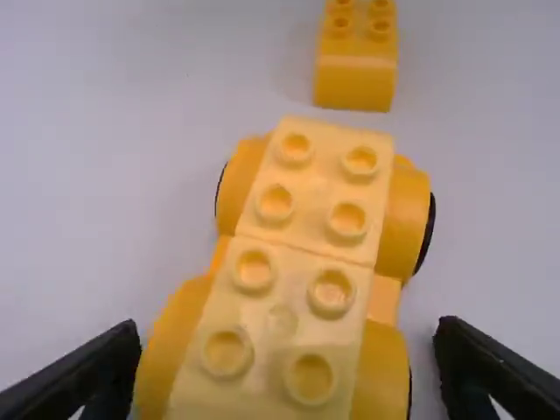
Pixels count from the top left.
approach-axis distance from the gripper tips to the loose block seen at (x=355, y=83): 0.077 meters.
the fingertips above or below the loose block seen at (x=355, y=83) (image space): Below.
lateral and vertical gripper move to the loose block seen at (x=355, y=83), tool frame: 0.027 meters right, 0.059 meters up.
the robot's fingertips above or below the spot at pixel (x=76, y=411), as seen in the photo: Above.
